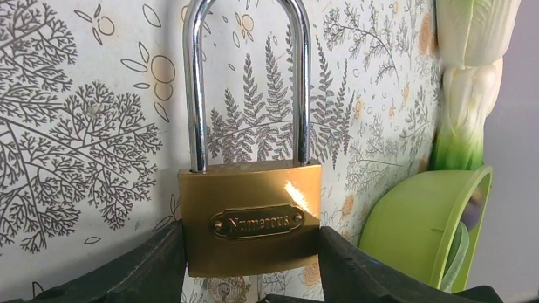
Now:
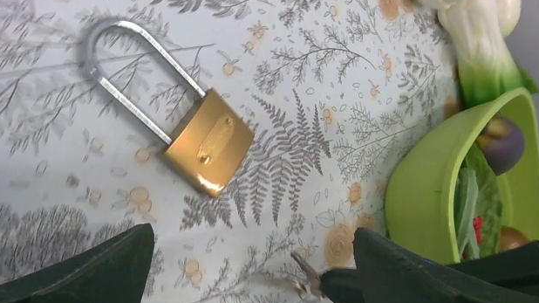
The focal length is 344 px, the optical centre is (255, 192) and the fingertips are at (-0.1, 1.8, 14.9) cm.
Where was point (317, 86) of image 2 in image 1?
[361, 72]
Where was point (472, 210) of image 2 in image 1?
[461, 260]
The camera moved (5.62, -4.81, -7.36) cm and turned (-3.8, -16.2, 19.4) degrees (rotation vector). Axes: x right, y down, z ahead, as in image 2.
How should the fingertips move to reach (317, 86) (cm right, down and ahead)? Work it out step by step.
In image 1: (361, 72)
Lens distortion: small
With the camera's turn undone = (361, 72) rotated by (3.8, 16.2, -19.4) degrees = (423, -22)
Disparity in y = -22 - 86 = -108 px
Pixels from centre = -22 - 192 = -214 px
Depth = (focal length * move down - pixels from centre * move ahead) / disparity = (344 * (-4.81) - (-214) * (-7.36)) / (-108) = (-1654.64 - 1575.04) / (-108) = -3229.68 / (-108) = 29.9 cm
Right of the camera = (x - centre x) * depth / focal length = (317 - 255) * 29.9 / 344 = 5.4 cm
Down from the camera = (y - centre y) * depth / focal length = (86 - 192) * 29.9 / 344 = -9.2 cm
From the fingertips = (right, down, depth) - fingertips = (5.4, -9.2, 29.9) - (-0.1, 1.8, 14.9) = (5.5, -11.0, 15.0) cm
Between the fingers? no
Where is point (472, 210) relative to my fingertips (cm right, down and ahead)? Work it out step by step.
In image 1: (461, 260)
Lens distortion: small
With the camera's turn undone = (461, 260) rotated by (3.8, 16.2, -19.4) degrees = (633, 142)
Disparity in x = 633 - 472 = 161 px
Pixels from centre = 633 - 255 = 378 px
Depth = (focal length * move right - pixels from centre * move ahead) / disparity = (344 * 5.62 - 378 * (-7.36)) / 161 = (1933.28 - (-2782.08)) / 161 = 4715.36 / 161 = 29.3 cm
Right of the camera ~ 18.7 cm
Down from the camera ~ 1.6 cm
From the fingertips = (right, down, depth) - fingertips = (18.7, 1.6, 29.3) - (-0.1, 1.8, 14.9) = (18.8, -0.2, 14.4) cm
Between the fingers? no
